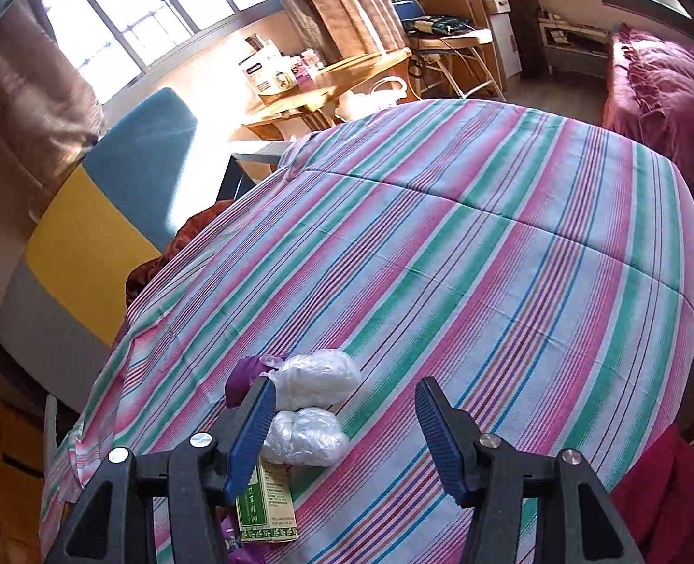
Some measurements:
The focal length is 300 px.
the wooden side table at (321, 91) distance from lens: 28.9 inches
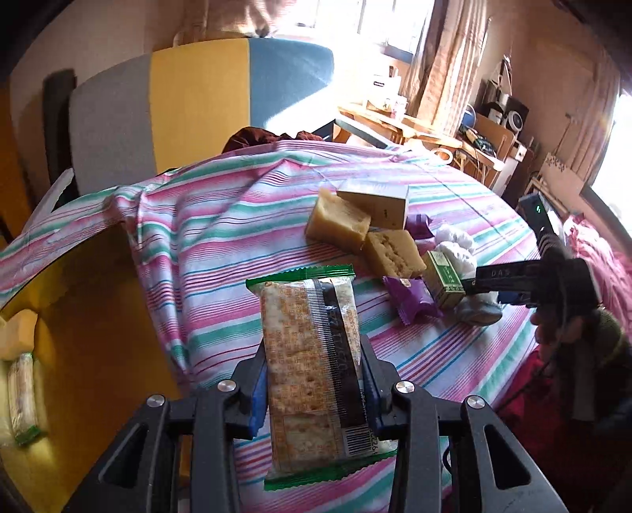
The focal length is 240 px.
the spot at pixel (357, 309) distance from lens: 9.8 inches
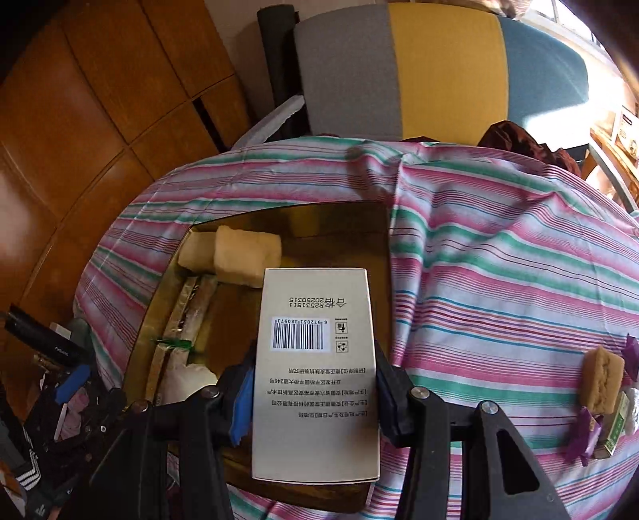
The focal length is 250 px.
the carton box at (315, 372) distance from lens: 3.7 inches
